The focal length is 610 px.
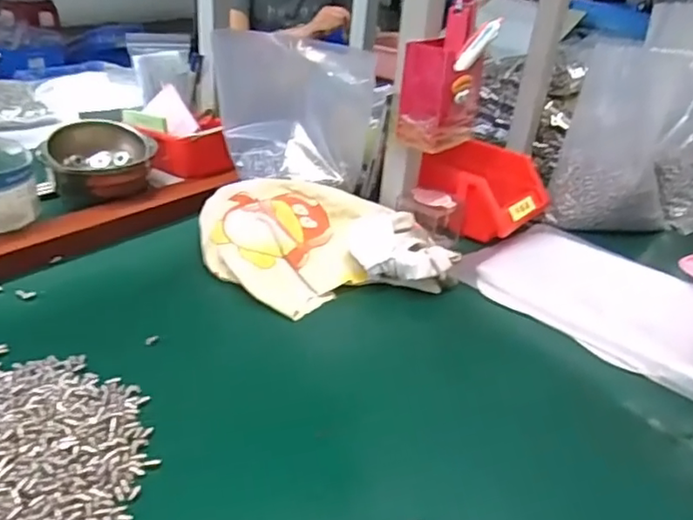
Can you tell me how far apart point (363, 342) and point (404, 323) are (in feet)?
0.150

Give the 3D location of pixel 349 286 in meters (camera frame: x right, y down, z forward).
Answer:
(0.003, 0.026, 0.598)

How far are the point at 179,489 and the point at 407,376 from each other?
22.2cm

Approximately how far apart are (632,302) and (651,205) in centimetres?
23.3

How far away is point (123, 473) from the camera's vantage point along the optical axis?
1.281ft

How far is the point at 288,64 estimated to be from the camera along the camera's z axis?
2.149 ft

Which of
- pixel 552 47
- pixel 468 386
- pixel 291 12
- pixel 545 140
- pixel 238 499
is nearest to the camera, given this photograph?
pixel 238 499

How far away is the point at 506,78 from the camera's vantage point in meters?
0.939

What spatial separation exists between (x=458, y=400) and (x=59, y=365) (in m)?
0.342

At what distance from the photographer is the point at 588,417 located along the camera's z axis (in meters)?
0.532

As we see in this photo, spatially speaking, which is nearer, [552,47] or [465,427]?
[465,427]

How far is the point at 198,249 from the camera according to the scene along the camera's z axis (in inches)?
24.80

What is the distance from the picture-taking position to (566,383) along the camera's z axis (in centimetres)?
54.9

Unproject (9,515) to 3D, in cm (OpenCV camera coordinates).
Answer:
(-19.4, 14.6, 35.3)

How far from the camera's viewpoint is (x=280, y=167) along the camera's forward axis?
68.6 cm

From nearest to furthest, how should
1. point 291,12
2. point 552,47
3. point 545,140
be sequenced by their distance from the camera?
point 552,47 → point 545,140 → point 291,12

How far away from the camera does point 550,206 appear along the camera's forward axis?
0.767 m

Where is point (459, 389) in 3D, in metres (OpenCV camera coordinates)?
(0.106, 0.121, 0.573)

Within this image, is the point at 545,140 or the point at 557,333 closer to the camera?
the point at 557,333

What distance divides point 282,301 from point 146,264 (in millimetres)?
151

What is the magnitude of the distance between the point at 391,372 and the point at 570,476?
17.6 centimetres

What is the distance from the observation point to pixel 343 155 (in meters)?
0.688

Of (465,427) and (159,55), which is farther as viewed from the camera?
(159,55)
